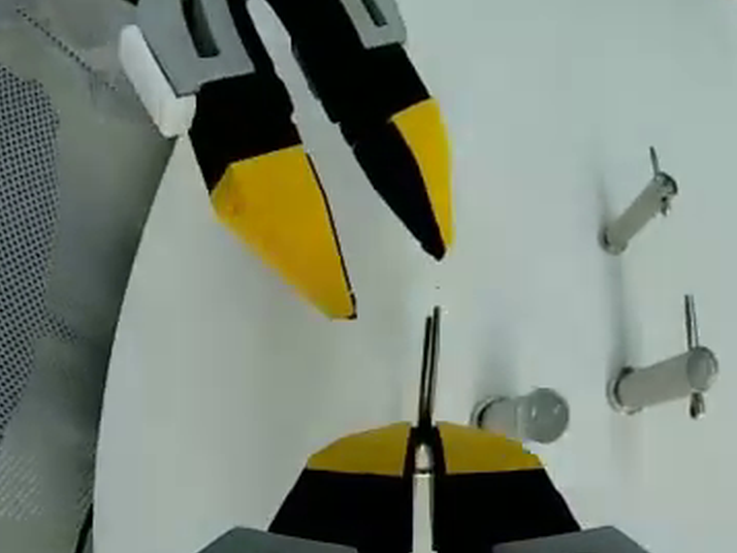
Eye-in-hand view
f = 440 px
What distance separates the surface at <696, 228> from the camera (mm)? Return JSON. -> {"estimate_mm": 221}
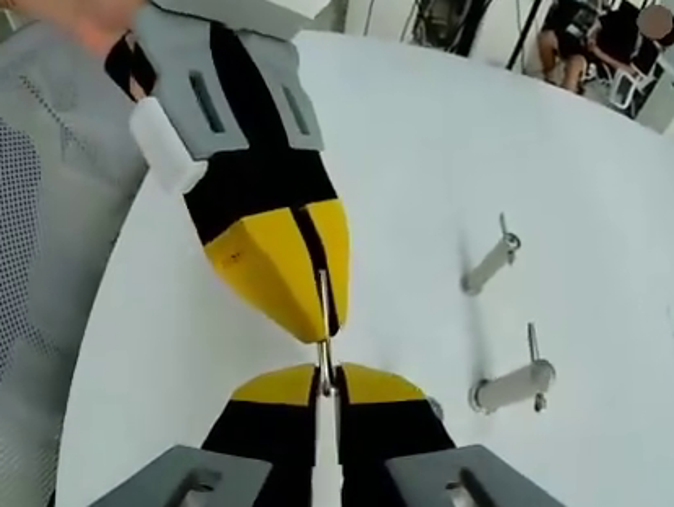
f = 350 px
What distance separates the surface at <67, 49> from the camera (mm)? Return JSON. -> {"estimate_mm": 181}
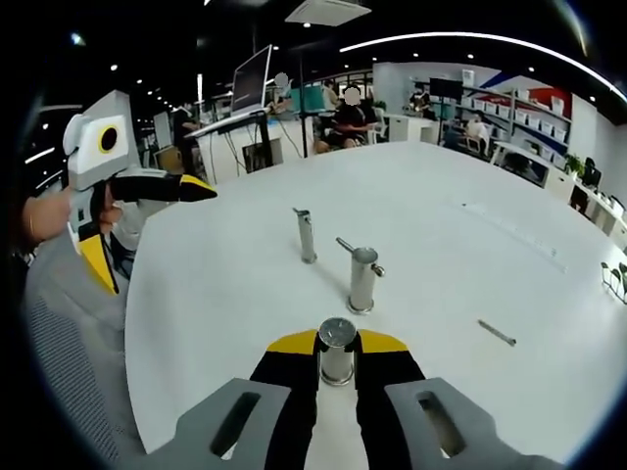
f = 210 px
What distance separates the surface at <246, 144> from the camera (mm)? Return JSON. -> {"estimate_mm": 1750}
